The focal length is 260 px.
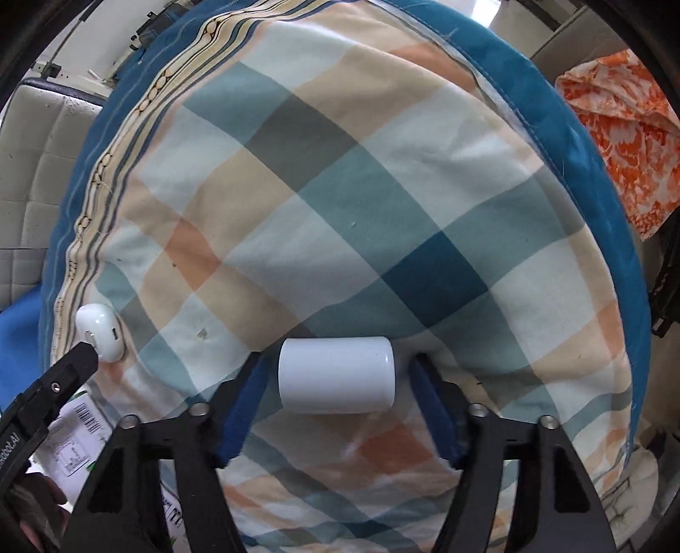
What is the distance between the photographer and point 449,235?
8.2 cm

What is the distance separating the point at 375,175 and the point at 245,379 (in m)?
0.086

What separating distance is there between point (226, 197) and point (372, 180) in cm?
5.6

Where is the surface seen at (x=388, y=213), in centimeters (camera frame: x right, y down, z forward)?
(1.8, -2.5, 8.4)

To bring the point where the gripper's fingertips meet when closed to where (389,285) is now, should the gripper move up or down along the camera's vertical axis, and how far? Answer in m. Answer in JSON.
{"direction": "up", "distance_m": 0.038}

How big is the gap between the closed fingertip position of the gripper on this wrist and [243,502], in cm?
15.4

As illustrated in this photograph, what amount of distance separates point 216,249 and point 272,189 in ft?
0.116

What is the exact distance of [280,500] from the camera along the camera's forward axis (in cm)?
13.7

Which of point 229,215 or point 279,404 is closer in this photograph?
point 229,215

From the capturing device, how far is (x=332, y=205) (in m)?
0.087

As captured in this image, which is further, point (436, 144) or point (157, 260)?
point (157, 260)

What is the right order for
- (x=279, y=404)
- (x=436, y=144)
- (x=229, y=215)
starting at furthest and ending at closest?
(x=279, y=404) → (x=229, y=215) → (x=436, y=144)

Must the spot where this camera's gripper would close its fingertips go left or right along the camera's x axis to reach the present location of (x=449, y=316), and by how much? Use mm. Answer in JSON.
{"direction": "right", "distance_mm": 41}

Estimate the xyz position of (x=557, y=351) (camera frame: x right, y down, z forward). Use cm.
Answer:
(10.0, 2.8, 8.4)

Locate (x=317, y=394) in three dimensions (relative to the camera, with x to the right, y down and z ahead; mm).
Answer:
(-7, 38, 87)

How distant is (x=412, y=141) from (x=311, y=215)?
44mm

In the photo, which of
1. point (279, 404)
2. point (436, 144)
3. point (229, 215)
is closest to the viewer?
point (436, 144)

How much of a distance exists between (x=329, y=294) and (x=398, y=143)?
59 millimetres

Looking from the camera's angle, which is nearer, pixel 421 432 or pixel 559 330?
pixel 559 330

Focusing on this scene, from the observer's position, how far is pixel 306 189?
86 millimetres

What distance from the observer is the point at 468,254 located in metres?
0.083

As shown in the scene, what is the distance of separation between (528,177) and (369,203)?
0.061m

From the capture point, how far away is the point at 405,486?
11.7cm

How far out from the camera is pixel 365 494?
4.85 inches

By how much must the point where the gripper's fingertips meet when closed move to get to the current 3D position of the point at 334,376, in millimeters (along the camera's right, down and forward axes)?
(-2, -6, -43)

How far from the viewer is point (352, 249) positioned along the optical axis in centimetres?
9.0

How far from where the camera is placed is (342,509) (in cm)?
13.0
